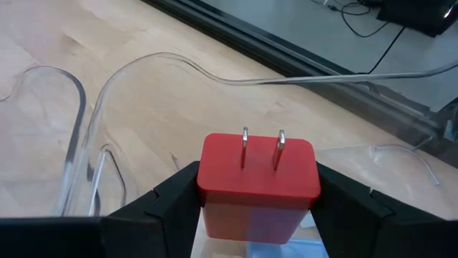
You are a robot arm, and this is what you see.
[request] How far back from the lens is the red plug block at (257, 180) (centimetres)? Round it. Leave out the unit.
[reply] 8
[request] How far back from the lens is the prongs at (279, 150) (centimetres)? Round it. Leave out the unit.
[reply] 8
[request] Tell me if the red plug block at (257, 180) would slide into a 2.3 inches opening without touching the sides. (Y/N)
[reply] Y
